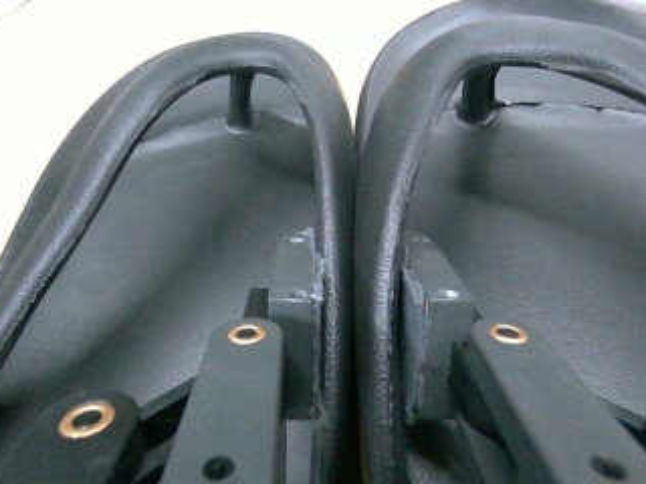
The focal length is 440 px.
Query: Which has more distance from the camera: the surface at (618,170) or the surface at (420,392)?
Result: surface at (618,170)
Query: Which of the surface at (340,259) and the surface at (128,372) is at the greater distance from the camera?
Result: surface at (128,372)
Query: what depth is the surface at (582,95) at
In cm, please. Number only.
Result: 17.1
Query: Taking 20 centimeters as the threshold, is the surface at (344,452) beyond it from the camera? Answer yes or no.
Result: no
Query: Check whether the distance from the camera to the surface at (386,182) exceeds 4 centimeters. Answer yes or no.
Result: yes
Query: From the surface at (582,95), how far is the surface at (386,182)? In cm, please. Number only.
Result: 12.5
